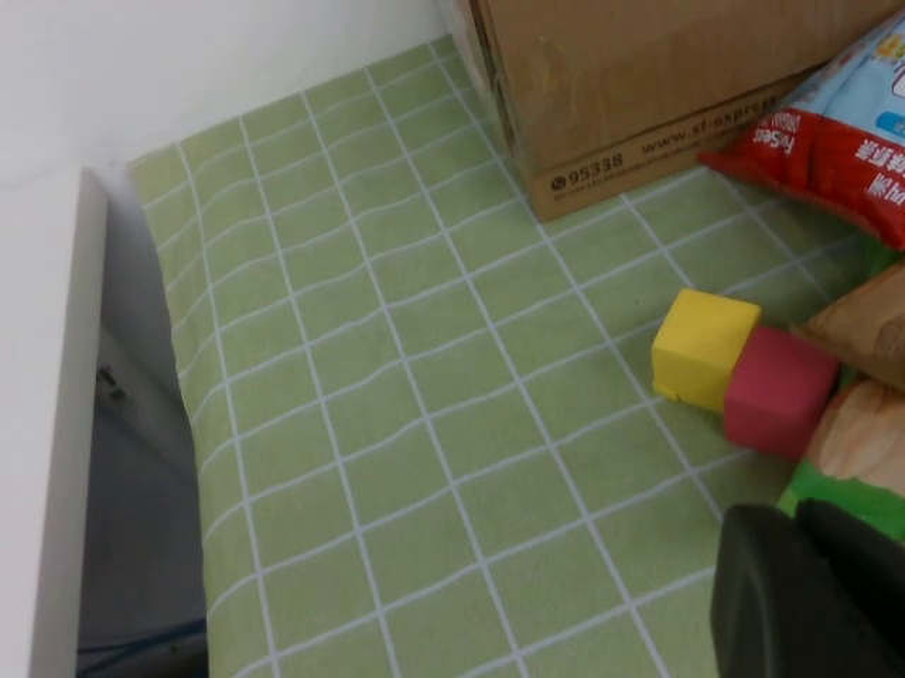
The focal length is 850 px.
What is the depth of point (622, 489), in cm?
37.1
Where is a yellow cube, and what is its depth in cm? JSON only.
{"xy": [703, 346], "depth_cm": 36.1}
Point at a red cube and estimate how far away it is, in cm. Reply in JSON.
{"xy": [778, 390], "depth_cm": 33.8}
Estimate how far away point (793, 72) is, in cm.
43.4
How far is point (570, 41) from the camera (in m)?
0.391
